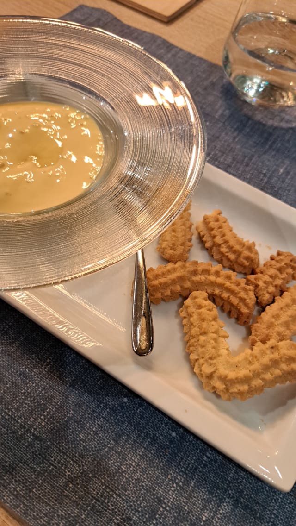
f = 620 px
the curved cookie at [202, 281] width across: 19 mm
depth to the curved cookie at [202, 281]: 420 mm
